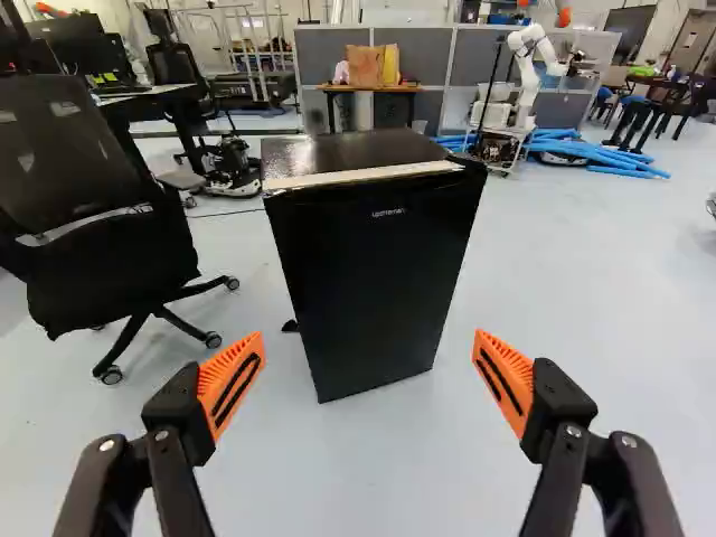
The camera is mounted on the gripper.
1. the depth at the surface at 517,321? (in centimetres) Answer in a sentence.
It's roughly 127 centimetres from the lens.
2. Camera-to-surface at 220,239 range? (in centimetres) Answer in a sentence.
The depth is 185 centimetres.
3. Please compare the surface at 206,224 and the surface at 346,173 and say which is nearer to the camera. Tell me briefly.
Should be the surface at 346,173.
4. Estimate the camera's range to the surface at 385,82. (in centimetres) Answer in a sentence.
The camera is 247 centimetres from the surface at 385,82.
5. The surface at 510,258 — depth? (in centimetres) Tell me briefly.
Roughly 166 centimetres from the viewpoint.
